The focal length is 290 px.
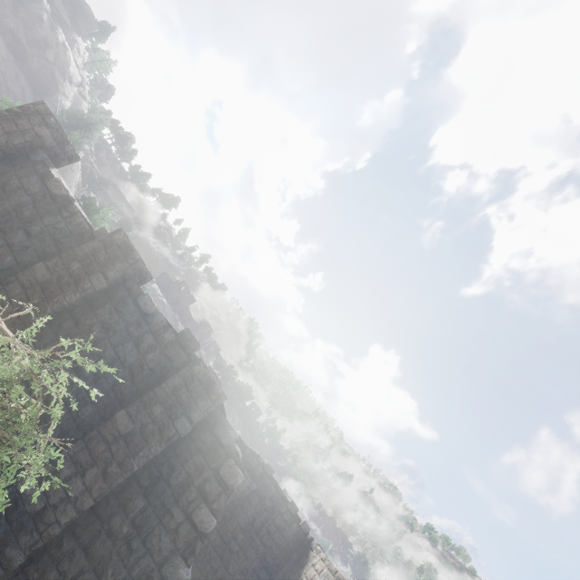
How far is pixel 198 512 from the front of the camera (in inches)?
269

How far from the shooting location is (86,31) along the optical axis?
197 feet

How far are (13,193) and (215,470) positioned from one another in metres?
9.36

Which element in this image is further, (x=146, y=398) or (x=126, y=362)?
(x=126, y=362)

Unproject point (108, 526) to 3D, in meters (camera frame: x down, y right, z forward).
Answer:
(5.22, -4.02, 6.41)

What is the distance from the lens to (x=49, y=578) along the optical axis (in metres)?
5.94

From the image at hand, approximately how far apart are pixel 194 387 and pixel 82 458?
2632 millimetres

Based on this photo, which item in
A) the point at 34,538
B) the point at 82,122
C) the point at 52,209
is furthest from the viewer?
the point at 82,122

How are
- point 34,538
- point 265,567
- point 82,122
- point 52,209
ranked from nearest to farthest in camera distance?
point 34,538, point 52,209, point 265,567, point 82,122

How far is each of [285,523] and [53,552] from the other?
1240cm

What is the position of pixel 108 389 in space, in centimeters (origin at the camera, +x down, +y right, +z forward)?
(246, -451, 719)

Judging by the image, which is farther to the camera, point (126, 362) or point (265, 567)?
point (265, 567)

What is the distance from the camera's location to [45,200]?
827 cm

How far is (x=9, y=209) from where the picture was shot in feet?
26.1

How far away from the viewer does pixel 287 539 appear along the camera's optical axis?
594 inches

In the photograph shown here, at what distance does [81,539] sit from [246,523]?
11102 mm

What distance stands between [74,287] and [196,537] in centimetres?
670

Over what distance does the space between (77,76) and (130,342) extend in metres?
68.1

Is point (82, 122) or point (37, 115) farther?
point (82, 122)

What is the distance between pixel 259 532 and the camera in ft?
48.8

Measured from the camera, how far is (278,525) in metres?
15.2

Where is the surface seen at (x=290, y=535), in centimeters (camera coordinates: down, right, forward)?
(1283, 2, 1518)

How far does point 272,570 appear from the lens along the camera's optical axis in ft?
47.6
